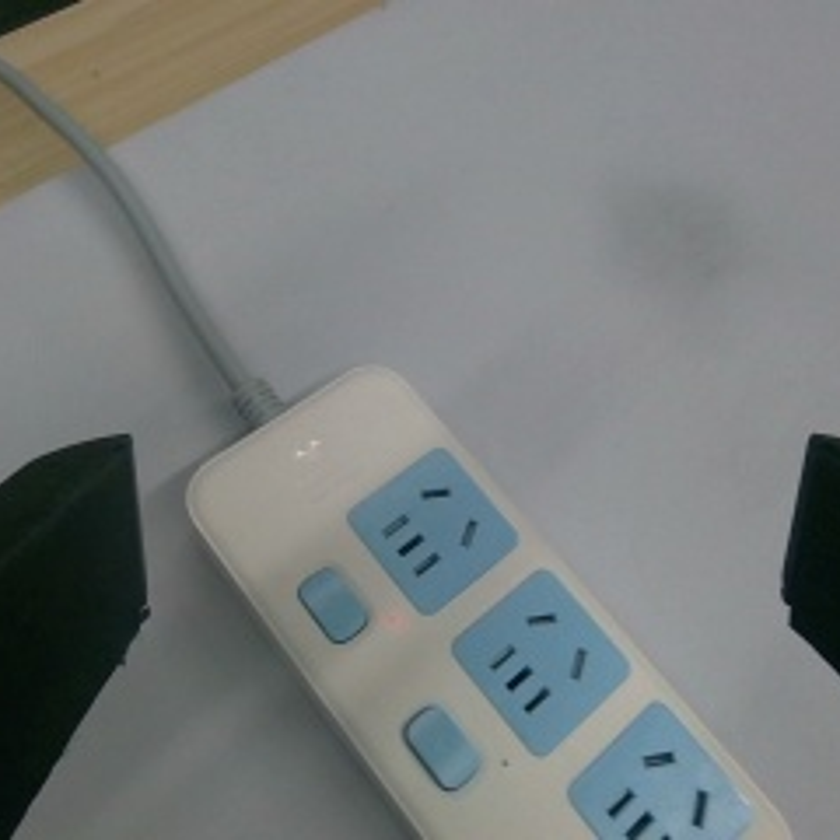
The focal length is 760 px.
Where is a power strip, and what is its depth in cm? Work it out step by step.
Pixel: (512, 719)
Edge pixels: (366, 764), (578, 582)
Size in pixels = √((578 - 366)² + (764 - 582)²) = 279 px
Real size ≈ 7.0 cm
Depth = focal length × real size / size in pixels = 760 × 7.0 / 279 = 19.1 cm
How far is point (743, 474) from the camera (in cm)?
25.0
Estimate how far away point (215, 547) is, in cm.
19.1
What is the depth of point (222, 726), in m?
0.202
